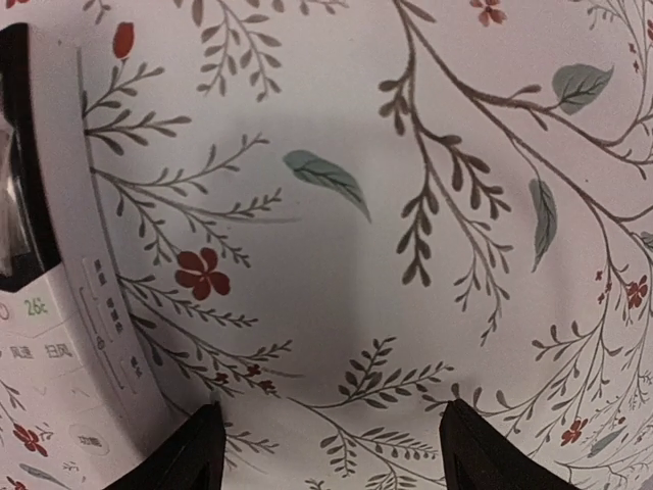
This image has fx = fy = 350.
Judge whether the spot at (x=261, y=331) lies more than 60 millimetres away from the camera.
yes
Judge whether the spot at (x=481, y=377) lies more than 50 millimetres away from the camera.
yes
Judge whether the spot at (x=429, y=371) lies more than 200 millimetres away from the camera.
no
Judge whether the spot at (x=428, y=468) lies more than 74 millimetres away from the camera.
yes
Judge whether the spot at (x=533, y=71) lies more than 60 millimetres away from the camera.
yes
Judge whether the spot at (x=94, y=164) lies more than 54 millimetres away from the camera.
yes
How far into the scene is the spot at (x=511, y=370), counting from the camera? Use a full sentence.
The spot at (x=511, y=370) lies at roughly 104 millimetres from the camera.
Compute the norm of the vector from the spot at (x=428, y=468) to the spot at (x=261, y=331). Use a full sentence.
A straight line from the spot at (x=428, y=468) to the spot at (x=261, y=331) would be 90 millimetres long.
